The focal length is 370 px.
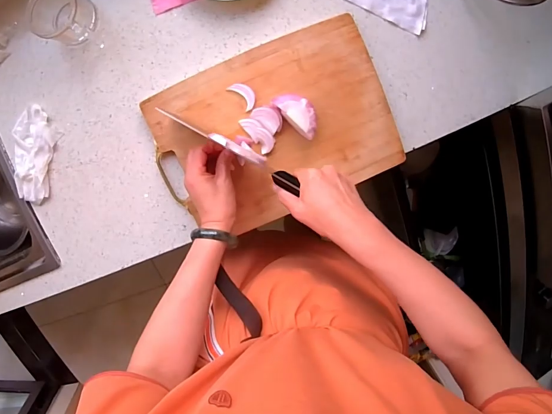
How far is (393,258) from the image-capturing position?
1.336 ft

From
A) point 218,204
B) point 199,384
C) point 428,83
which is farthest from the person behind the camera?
point 428,83

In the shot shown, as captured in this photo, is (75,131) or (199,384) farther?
(75,131)

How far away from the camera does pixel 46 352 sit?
1.622 metres

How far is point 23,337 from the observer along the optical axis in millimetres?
1563

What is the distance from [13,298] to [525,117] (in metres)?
1.093

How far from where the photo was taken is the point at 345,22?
0.507 metres

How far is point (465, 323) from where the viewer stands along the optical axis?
0.360m

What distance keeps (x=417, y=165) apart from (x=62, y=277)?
108.0 cm

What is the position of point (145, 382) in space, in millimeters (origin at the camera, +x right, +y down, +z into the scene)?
(-130, 183, 331)

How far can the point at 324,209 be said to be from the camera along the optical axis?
1.426ft

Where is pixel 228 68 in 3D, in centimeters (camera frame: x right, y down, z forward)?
(-6.7, -20.3, 51.1)

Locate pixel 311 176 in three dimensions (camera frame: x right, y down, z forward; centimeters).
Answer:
(4.4, -3.7, 44.7)

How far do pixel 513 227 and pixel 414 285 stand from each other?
21.72 inches

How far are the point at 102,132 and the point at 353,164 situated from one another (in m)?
0.405

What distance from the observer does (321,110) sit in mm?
542

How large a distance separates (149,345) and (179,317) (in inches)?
2.02

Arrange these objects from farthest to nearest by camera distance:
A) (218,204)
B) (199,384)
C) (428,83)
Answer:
1. (428,83)
2. (218,204)
3. (199,384)

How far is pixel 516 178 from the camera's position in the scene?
0.673 m

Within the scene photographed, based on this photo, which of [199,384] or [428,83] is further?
[428,83]

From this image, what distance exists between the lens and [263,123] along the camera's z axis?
530 mm

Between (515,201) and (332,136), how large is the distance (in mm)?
495
